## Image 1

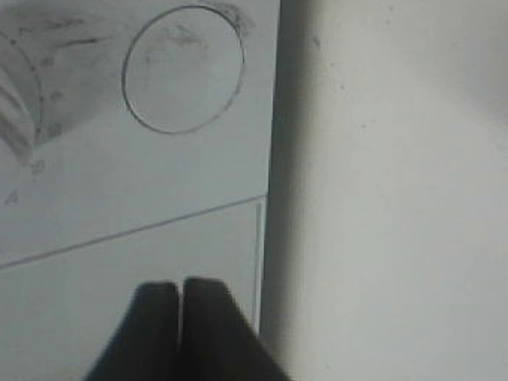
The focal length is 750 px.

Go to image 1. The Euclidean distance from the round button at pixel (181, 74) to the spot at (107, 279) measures 7 cm.
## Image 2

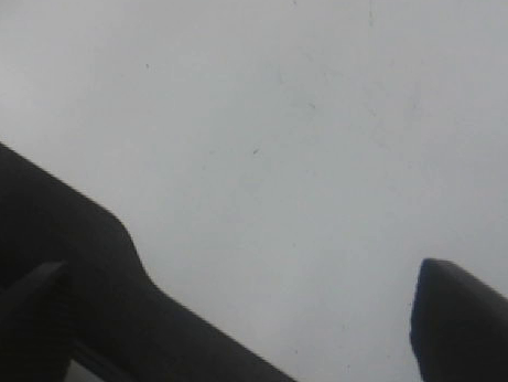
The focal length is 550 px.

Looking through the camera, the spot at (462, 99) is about 40 cm away.
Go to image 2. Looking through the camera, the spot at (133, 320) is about 102 cm away.
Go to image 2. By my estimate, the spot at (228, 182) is 38 cm from the camera.
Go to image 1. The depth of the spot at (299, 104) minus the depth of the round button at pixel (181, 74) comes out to 4 cm.
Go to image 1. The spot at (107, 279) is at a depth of 22 cm.
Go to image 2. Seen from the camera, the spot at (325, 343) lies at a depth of 36 cm.
